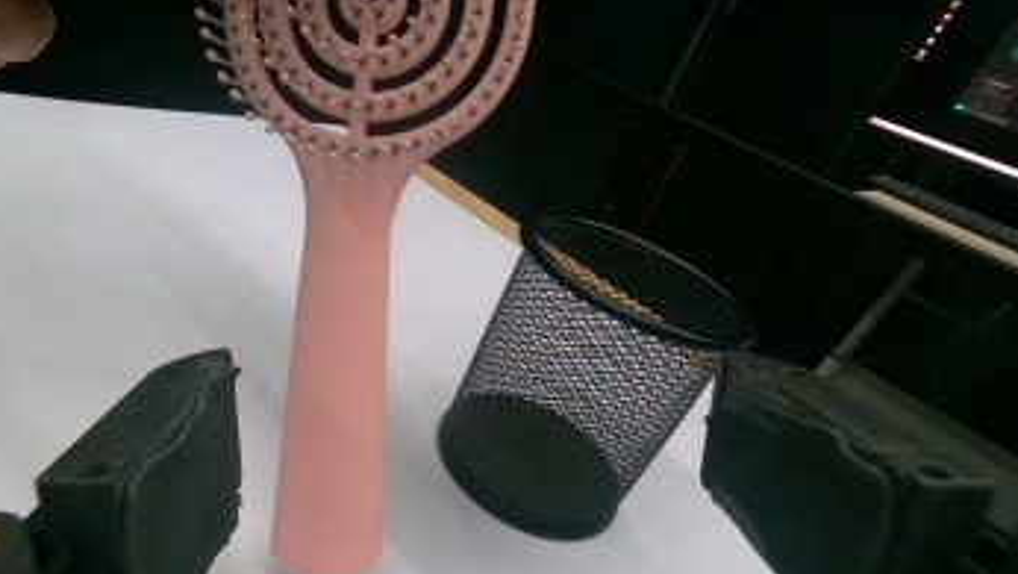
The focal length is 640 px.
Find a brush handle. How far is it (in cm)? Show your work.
Location: (333, 454)
Edge pixels: (292, 364), (383, 371)
Size in pixels = √((383 - 292)² + (371 - 364)²) = 91 px
Actual size ≈ 2.2 cm
Distance = focal length · actual size / size in pixels = 640 · 2.2 / 91 = 15.5 cm
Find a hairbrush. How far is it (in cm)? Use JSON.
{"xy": [372, 72], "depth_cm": 14.4}
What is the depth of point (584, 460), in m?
0.230
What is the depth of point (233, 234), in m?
0.366
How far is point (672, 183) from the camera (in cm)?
179.1
